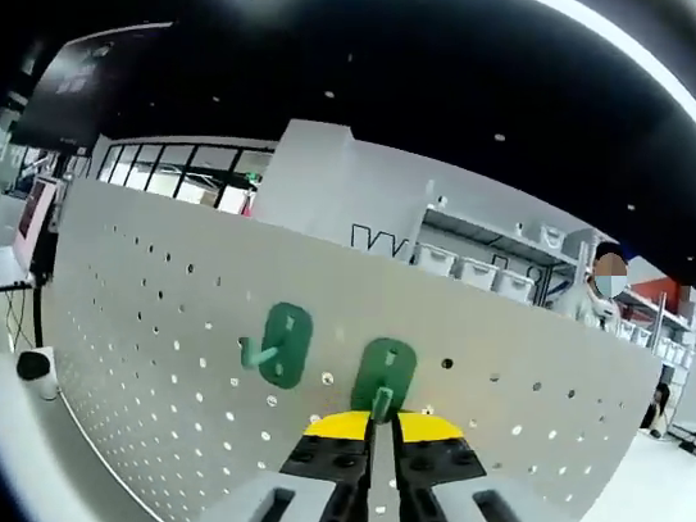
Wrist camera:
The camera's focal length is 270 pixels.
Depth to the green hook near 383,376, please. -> 0.12 m.
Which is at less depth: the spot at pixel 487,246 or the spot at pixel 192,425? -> The spot at pixel 192,425.
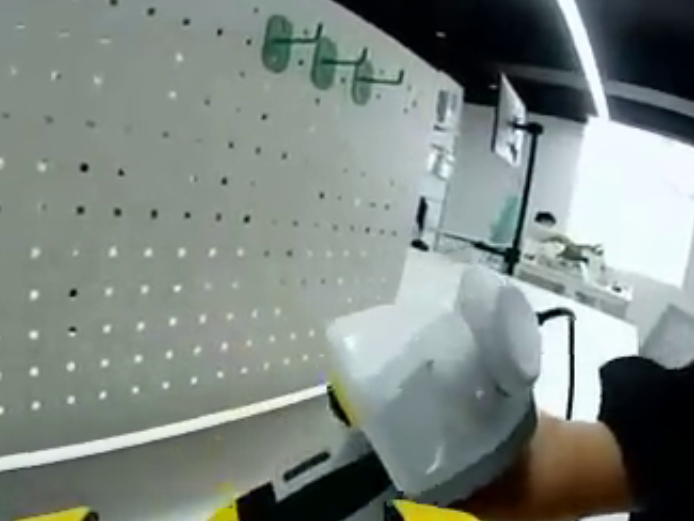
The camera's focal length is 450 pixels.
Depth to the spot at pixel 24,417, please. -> 0.22 m.
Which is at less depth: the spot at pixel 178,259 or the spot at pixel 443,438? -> The spot at pixel 443,438.
